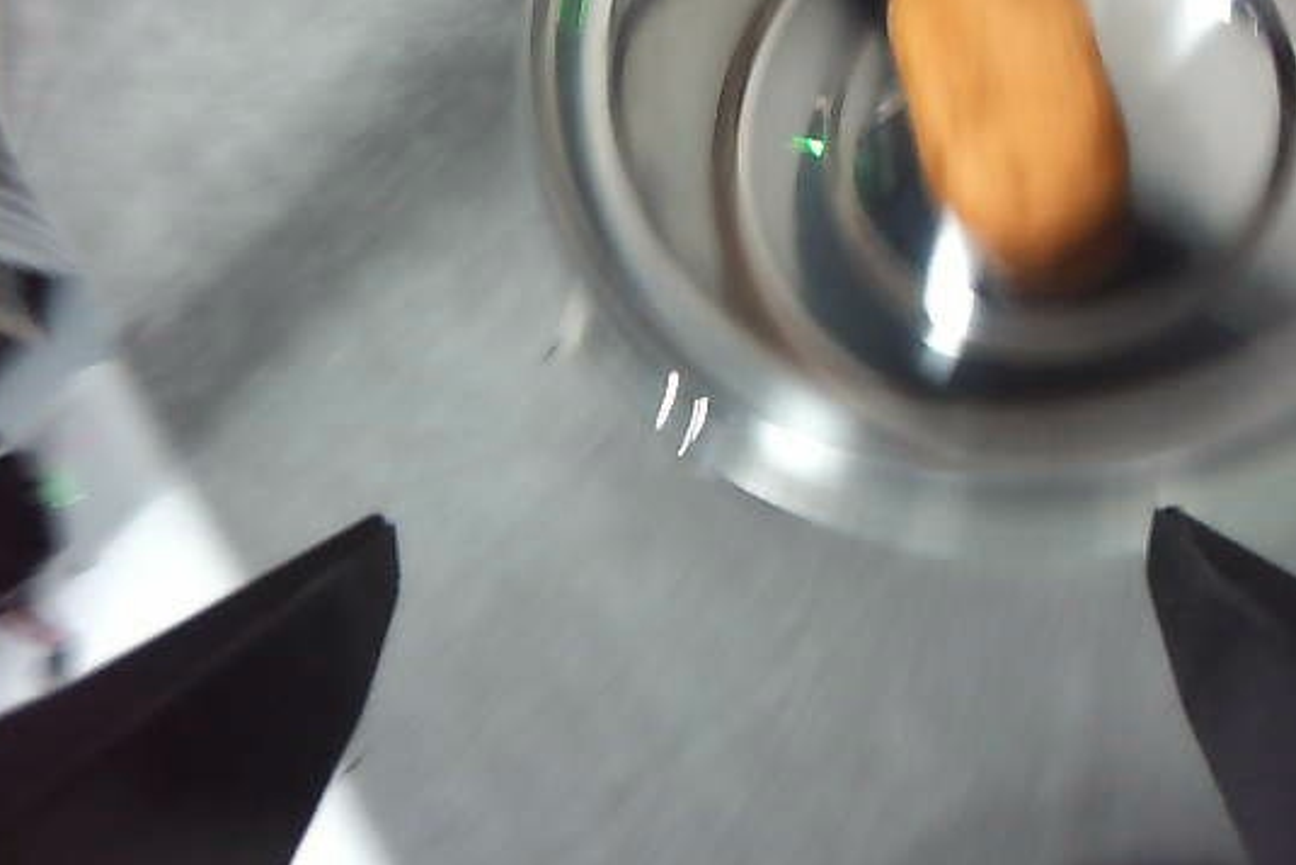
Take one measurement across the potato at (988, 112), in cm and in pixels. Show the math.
Actual span ≈ 4.9 cm
Endpoints: (913, 134), (1109, 78)
Span in the image = √((1109 - 913)² + (134 - 78)²) = 204 px
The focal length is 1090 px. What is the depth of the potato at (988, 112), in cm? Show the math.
Distance = focal length · actual span / span in the image = 1090 · 4.9 / 204 = 26.2 cm
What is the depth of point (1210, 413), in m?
0.199
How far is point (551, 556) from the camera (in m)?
0.384
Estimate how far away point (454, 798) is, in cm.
37.2
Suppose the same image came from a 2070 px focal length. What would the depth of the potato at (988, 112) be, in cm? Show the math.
Distance = focal length · actual span / span in the image = 2070 · 4.9 / 204 = 49.7 cm
